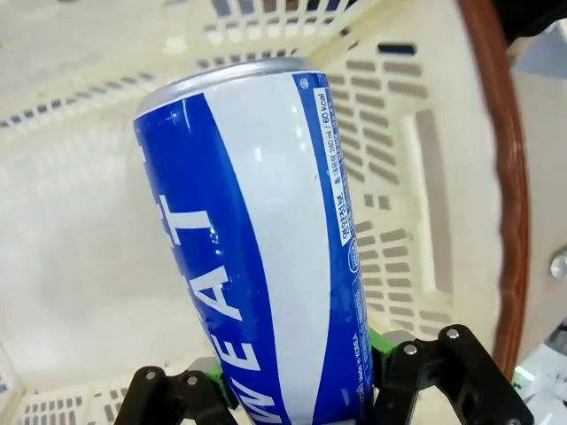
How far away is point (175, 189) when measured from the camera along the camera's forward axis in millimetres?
77

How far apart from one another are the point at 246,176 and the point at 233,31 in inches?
5.31

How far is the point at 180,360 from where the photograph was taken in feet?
0.900

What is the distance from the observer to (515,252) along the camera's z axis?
0.373 feet

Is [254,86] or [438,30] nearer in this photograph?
[254,86]

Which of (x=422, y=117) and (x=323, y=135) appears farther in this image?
(x=422, y=117)

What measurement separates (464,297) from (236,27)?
19.7 centimetres

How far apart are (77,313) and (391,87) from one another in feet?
0.974

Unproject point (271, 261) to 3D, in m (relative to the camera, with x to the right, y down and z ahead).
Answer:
(-0.002, 0.010, 0.080)

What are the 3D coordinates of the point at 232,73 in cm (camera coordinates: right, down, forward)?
(-1.1, -3.4, 6.9)

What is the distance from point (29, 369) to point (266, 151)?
0.326 m

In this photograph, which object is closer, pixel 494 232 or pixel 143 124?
pixel 143 124

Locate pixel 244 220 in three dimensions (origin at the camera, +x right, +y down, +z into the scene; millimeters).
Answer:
(-8, 0, 76)

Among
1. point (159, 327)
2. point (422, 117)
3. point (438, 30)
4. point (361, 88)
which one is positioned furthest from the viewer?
point (159, 327)

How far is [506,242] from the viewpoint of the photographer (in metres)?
0.117

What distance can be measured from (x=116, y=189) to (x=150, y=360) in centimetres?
15.9

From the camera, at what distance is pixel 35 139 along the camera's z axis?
0.202 meters

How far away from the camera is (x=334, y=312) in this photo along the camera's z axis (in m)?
0.088

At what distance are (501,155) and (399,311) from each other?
0.146 m

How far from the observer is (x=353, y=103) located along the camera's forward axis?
0.673 ft

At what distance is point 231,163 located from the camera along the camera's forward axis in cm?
7.3

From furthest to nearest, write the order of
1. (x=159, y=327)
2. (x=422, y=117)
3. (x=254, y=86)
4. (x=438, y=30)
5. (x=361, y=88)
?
(x=159, y=327)
(x=361, y=88)
(x=422, y=117)
(x=438, y=30)
(x=254, y=86)

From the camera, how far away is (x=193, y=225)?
0.079 metres
